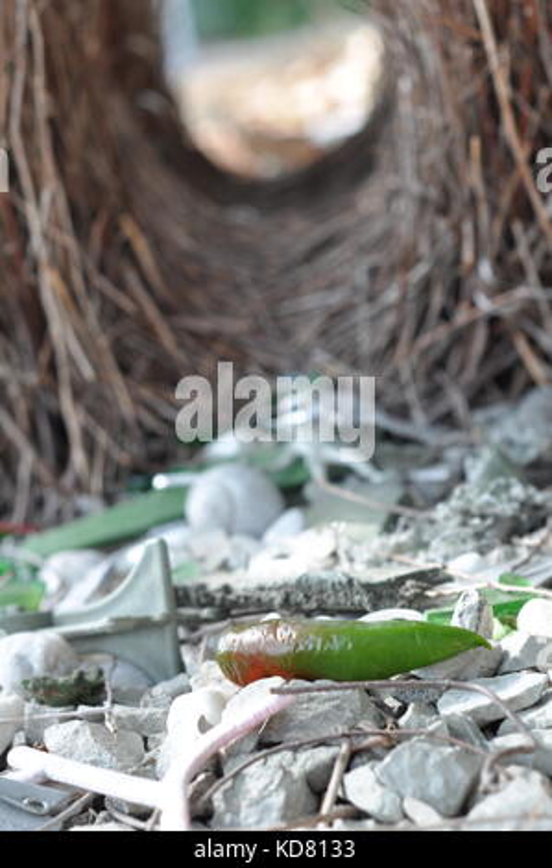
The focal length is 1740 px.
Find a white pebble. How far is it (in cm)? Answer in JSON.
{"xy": [233, 501], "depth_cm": 47.1}
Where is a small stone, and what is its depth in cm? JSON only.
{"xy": [322, 715], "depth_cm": 33.4}
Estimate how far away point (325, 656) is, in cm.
34.0
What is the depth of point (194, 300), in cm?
60.3
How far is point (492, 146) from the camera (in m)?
0.50
